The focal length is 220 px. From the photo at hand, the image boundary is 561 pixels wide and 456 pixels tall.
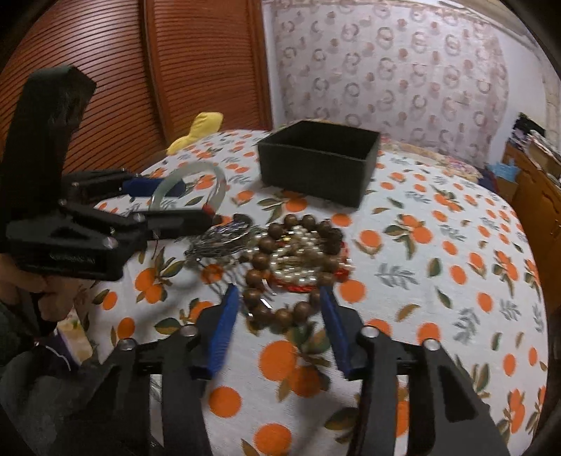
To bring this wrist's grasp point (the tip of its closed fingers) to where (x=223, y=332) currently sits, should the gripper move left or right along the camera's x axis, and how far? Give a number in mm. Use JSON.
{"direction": "left", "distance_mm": 25}

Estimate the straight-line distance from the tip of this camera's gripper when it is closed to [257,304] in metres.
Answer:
0.022

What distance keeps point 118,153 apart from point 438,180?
993mm

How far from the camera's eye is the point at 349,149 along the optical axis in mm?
294

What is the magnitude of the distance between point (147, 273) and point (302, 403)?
0.568ft

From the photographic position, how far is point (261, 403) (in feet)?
0.327

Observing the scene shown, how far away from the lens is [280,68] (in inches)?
70.48

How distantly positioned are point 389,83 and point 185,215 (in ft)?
7.048

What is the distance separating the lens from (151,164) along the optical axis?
526 millimetres

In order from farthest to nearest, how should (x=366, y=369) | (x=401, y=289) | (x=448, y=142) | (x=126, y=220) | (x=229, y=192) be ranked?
(x=448, y=142), (x=229, y=192), (x=401, y=289), (x=126, y=220), (x=366, y=369)

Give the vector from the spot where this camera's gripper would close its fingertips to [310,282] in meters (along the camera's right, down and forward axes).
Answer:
(0.022, -0.003, 0.028)

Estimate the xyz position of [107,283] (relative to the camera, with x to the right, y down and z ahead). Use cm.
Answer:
(-17.9, 4.9, 16.8)

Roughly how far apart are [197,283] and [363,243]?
0.491ft

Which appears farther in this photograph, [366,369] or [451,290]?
[451,290]

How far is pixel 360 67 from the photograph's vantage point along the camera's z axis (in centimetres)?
142.9

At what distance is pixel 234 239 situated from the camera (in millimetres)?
167

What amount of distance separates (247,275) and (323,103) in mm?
2247

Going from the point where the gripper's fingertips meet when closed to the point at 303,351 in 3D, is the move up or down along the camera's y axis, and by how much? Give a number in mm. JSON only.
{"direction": "down", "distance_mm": 37}

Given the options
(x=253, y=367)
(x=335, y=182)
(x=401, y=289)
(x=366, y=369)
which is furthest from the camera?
(x=335, y=182)

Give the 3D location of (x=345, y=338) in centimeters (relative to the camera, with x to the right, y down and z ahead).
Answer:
(2.6, 4.0, 7.5)

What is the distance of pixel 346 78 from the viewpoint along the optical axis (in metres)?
1.571

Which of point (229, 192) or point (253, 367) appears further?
point (229, 192)

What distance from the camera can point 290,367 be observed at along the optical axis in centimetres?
11.7

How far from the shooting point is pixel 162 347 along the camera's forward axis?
6.9 centimetres

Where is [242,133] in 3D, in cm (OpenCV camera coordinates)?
(-8.8, -24.6, 46.9)

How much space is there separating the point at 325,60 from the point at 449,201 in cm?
211.0

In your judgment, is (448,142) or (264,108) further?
(448,142)
